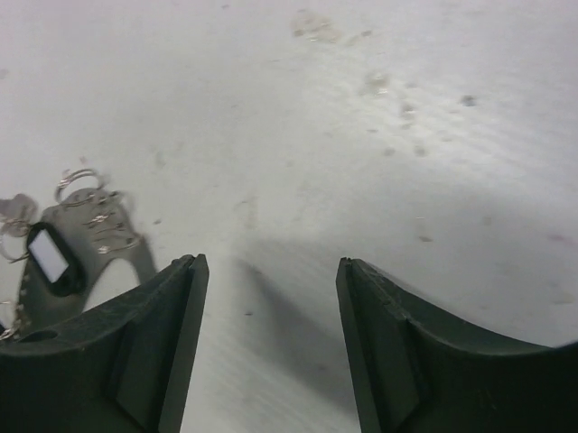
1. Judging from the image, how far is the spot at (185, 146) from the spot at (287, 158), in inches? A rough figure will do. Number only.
2
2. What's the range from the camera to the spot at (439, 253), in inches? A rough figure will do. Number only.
6
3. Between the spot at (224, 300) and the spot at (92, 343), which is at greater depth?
spot at (224, 300)
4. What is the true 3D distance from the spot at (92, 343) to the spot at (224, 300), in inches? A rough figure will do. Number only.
4
